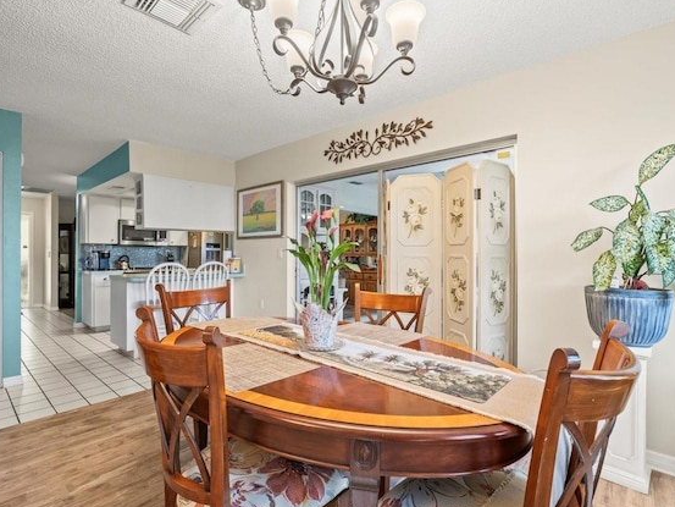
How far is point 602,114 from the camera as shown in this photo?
85.5 inches

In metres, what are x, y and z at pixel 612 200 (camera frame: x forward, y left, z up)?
(1.81, -1.38, 0.26)

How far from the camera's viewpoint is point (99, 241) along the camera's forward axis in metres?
5.88

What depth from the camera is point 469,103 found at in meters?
2.75

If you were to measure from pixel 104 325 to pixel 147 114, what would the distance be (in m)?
3.53

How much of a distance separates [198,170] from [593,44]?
421 cm

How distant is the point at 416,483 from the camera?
1.05m

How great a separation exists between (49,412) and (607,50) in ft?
14.5

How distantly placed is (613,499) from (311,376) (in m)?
1.72

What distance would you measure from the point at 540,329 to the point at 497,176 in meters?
1.15

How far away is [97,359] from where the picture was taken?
388 cm

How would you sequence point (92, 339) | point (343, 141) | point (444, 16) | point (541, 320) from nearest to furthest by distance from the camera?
point (444, 16), point (541, 320), point (343, 141), point (92, 339)

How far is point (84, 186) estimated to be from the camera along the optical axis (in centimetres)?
562

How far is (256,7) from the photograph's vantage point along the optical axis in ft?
5.72

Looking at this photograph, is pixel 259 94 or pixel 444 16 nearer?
pixel 444 16

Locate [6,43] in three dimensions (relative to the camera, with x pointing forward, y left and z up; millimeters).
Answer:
(2185, 1989, 1262)

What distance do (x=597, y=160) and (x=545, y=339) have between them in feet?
3.79

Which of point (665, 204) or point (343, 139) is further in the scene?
point (343, 139)

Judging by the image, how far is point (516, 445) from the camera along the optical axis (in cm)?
89

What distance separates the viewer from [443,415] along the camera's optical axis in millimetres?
882

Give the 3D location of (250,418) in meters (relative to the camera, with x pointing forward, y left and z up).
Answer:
(0.95, 0.23, -0.44)

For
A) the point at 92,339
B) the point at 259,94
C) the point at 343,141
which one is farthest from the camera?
the point at 92,339
